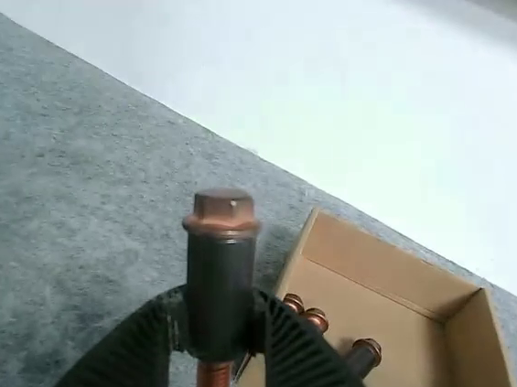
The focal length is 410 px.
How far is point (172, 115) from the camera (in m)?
0.506
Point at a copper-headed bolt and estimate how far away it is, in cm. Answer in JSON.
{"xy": [313, 313], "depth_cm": 28.1}
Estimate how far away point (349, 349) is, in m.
0.285
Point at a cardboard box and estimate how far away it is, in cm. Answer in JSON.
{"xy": [433, 322], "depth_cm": 34.4}
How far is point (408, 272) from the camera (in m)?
0.333
